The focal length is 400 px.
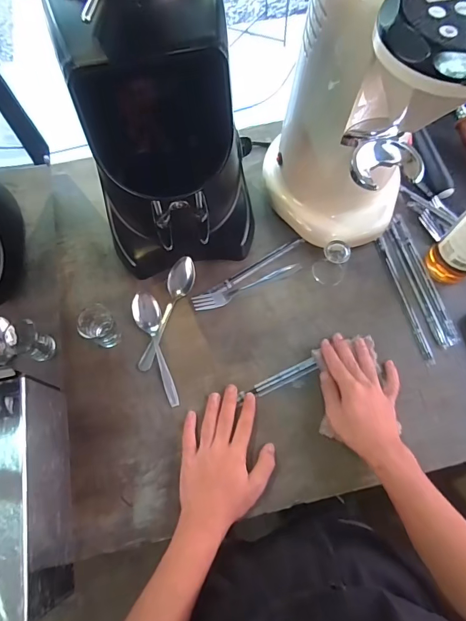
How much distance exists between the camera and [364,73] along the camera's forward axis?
39.1 centimetres

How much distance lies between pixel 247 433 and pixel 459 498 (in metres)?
0.435

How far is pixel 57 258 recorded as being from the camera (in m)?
0.603

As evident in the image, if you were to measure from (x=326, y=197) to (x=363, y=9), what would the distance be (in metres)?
0.228

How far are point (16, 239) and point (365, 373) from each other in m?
0.533

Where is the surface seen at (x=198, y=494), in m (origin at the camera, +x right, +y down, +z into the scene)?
(-0.040, 0.215, 0.460)

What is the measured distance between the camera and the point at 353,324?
0.570 meters

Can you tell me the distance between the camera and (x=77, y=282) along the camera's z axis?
59.1cm

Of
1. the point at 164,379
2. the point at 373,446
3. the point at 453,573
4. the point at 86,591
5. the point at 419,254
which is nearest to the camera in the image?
the point at 453,573

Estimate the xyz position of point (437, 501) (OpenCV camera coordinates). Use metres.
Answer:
(0.207, 0.193, 0.401)

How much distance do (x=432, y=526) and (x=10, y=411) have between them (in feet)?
1.386

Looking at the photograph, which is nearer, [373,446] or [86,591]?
[373,446]

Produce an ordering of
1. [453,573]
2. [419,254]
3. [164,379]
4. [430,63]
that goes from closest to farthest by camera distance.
[430,63]
[453,573]
[164,379]
[419,254]

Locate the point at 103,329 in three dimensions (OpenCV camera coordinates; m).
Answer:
(-0.179, 0.026, 0.549)

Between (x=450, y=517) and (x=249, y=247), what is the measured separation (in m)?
0.413

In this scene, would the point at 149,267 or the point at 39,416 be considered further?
the point at 149,267

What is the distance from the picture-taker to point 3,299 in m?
0.583

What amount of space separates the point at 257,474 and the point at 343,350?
19.6cm

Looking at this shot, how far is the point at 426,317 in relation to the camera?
0.567 metres

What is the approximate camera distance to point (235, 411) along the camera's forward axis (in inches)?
20.22

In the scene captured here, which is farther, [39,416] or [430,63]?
[39,416]

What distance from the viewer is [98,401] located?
20.87 inches

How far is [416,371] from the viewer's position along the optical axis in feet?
1.770
